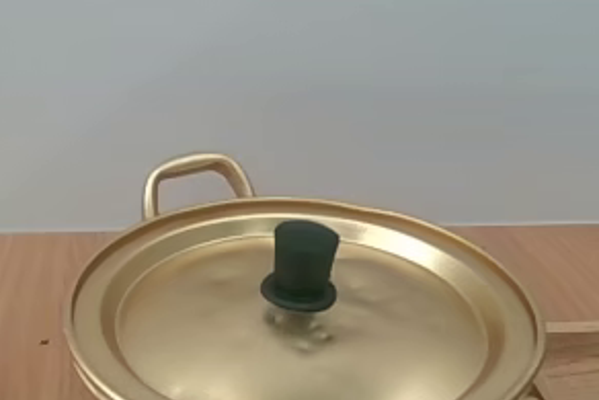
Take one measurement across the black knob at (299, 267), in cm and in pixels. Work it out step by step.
True size ≈ 3.2 cm
Edges: (297, 311), (303, 221)
Size in the image = √((303 - 297)² + (311 - 221)²) = 90 px
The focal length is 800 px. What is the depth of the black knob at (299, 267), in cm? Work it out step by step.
Depth = focal length · true size / size in the image = 800 · 3.2 / 90 = 28.4 cm
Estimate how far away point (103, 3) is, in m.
0.420
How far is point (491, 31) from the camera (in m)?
0.451
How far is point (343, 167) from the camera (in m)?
0.488
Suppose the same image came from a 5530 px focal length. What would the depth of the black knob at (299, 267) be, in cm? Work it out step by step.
Depth = focal length · true size / size in the image = 5530 · 3.2 / 90 = 196.6 cm
